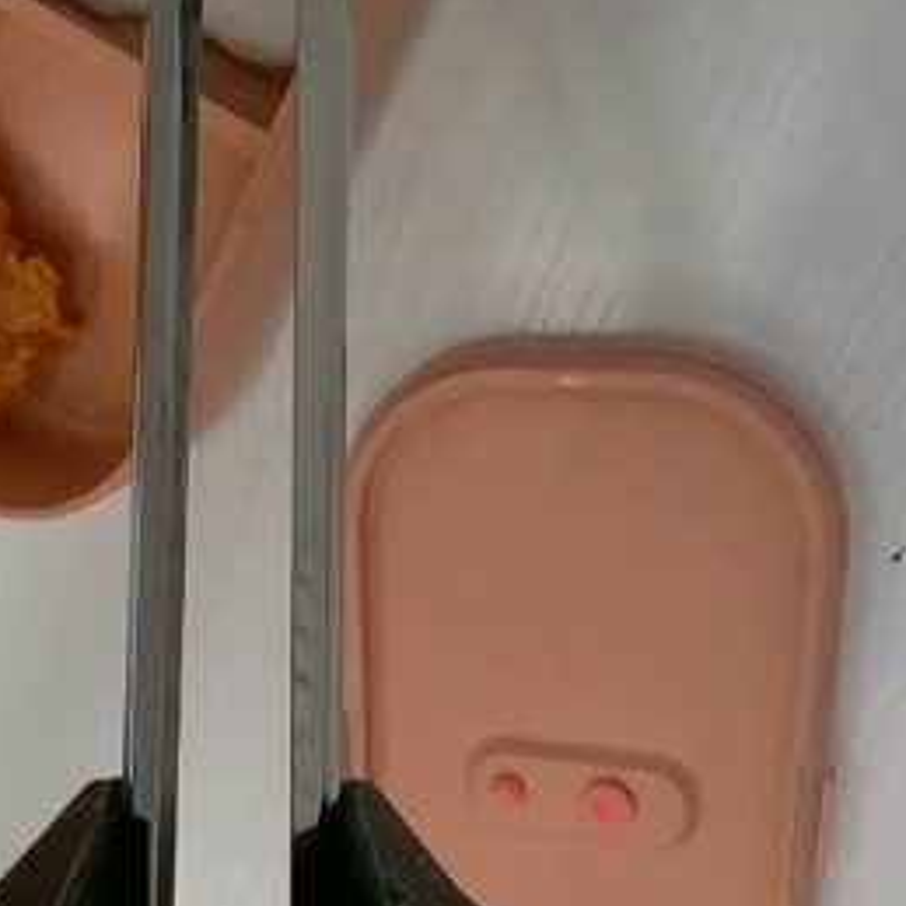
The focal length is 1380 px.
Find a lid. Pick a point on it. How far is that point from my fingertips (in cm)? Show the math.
Where the fingertips would meet: pixel (227, 796), depth ≈ 14.9 cm
Lid: pixel (599, 526), depth ≈ 26.9 cm
Ahead = object depth − fingertip depth = 26.9 − 14.9 = 12.0 cm
Right of the fingertips ≈ 7.0 cm
Down from the fingertips ≈ -3.7 cm
Distance = √(ahead² + right² + down²) = √(12.0² + 7.0² + (-3.7)²) = 14.4 cm
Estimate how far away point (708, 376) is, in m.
0.251
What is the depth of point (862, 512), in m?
0.255
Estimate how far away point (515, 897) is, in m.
0.303
